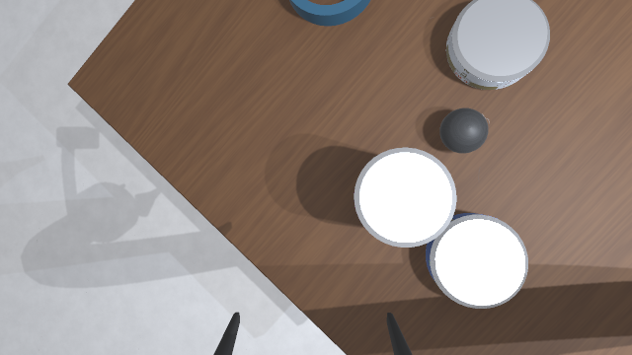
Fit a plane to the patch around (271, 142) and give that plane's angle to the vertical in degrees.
Approximately 90°.

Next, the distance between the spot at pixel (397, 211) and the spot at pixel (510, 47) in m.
Approximately 0.19 m.

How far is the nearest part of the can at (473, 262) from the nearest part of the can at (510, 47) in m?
Approximately 0.12 m.

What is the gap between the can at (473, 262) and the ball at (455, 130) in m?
Approximately 0.06 m.

